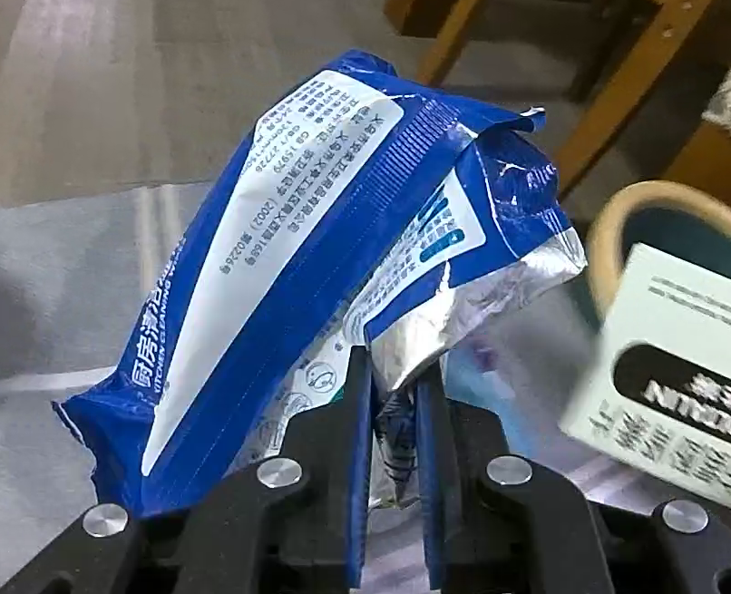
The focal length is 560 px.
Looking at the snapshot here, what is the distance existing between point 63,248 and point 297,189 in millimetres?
198

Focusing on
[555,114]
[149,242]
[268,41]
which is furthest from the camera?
[555,114]

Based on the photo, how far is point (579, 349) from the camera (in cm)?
31.7

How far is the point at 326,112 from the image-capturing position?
128 mm

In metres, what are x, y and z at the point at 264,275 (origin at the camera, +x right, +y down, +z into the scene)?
(-0.022, -0.005, 0.121)

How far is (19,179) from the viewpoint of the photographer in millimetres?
548

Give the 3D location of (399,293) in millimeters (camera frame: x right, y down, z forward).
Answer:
(7, -1, 111)

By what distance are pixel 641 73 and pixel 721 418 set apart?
18.70 inches

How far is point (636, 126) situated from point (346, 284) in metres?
1.149

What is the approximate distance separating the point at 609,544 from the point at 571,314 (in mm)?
283

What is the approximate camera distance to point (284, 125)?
0.434 ft

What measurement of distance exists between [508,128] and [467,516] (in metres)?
0.086

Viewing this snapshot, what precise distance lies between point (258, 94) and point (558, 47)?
793 mm

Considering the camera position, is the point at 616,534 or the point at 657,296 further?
the point at 657,296

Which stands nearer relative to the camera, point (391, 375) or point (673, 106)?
point (391, 375)

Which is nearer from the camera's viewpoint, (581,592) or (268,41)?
(581,592)

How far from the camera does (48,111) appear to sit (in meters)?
0.619

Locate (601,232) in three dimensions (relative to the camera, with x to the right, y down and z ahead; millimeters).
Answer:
(154, -40, 341)

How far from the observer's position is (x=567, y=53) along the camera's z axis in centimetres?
115.5

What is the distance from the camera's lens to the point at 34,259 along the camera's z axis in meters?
0.251

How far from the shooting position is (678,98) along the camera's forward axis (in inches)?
48.05

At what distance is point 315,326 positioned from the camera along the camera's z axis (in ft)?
0.389

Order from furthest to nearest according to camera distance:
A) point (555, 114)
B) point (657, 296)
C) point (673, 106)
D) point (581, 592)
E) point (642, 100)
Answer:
point (673, 106)
point (555, 114)
point (642, 100)
point (657, 296)
point (581, 592)
